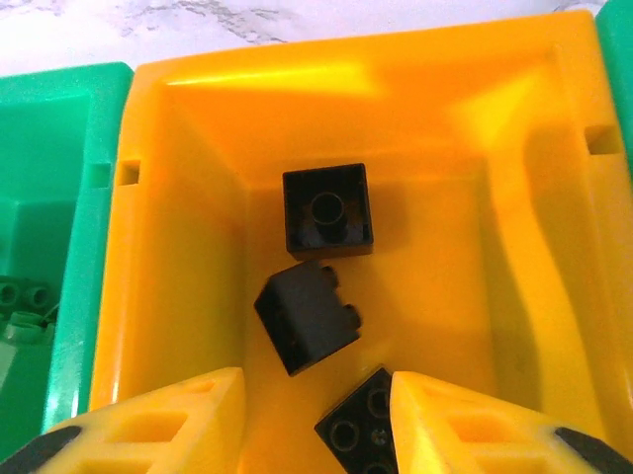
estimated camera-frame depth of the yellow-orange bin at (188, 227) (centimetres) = 11.5
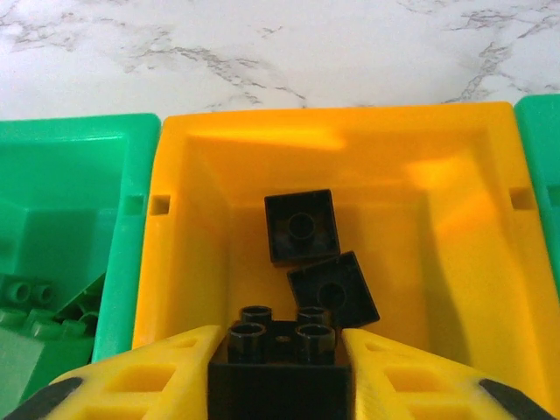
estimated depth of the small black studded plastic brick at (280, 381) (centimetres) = 7.1
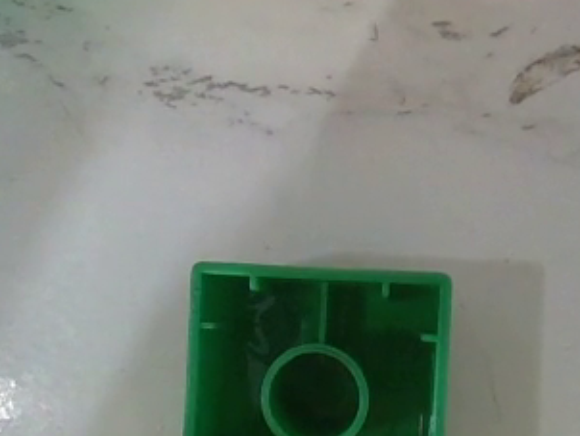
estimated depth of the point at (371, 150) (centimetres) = 11.7
